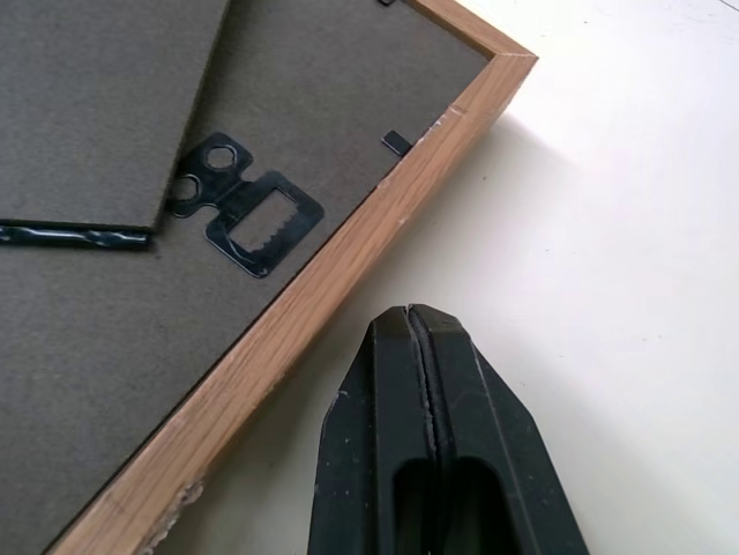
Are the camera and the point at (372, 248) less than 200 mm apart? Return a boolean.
True
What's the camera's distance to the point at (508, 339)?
115 mm.
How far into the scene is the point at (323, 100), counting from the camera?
112 mm.
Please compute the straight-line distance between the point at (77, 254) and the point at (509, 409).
82 mm.
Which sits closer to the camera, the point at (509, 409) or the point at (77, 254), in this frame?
The point at (509, 409).
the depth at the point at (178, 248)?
90 mm.
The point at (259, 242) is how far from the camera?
93 mm.
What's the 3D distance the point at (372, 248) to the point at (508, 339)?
46 mm.
